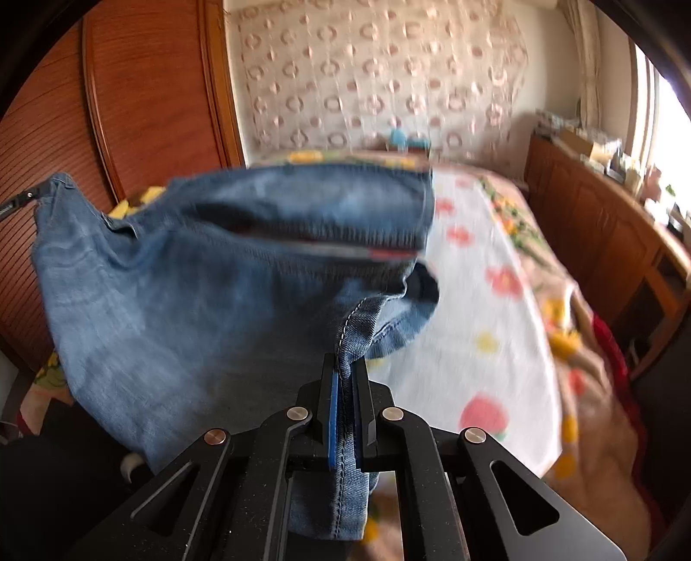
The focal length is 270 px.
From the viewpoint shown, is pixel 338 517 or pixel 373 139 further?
pixel 373 139

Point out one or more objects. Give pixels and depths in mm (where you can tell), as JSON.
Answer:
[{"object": "bed", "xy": [475, 311]}, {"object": "pants", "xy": [181, 276], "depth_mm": 196}]

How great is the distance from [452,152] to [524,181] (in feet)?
2.103

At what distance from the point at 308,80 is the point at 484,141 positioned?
4.686 feet

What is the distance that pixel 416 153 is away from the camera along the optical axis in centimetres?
162.7

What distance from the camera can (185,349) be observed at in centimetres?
15.5

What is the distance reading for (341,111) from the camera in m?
1.739

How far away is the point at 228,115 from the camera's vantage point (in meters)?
1.736

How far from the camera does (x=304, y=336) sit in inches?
6.14

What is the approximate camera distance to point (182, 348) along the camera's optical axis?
6.12 inches

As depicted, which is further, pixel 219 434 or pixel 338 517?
pixel 338 517

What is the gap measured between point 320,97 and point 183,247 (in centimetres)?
210.3

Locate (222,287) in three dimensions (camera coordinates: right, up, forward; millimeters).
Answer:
(-88, 6, 186)

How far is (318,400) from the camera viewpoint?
8.7 cm

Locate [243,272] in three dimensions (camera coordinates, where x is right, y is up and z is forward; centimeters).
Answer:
(-7.2, 1.7, 19.0)

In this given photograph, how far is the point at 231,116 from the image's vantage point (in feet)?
5.844

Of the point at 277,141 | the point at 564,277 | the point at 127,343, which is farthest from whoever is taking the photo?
the point at 277,141

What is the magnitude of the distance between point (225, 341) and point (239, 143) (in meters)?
2.472
